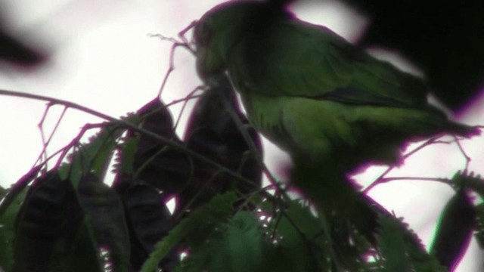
Question: Less than 900 mm between the lens and the point at <381, 26>?
Answer: Yes.

Question: does the thin twig at <403, 159> sit closer to the lens than the point at <478, 111> does
Answer: No.

Question: What's the z-distance of the point at <90, 186> from the camera, in millimetres?
Answer: 782 mm.

Question: how far away is the thin twig at <403, 159> from the point at <90, 186>
Answer in millimetres.
Answer: 212 mm.

Question: Distance of the point at <420, 45> from the lens, in millimetres?
Answer: 416 mm.

